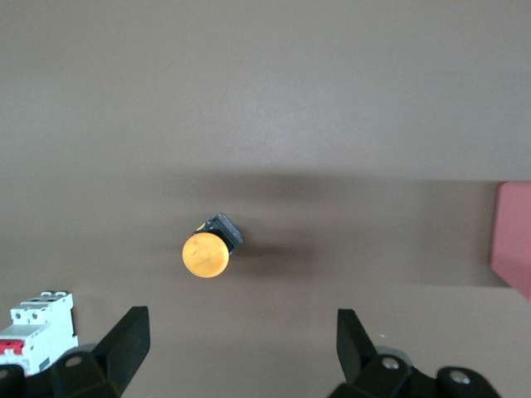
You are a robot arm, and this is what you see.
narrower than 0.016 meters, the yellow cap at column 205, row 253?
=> No
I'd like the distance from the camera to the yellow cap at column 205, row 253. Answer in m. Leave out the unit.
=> 0.27
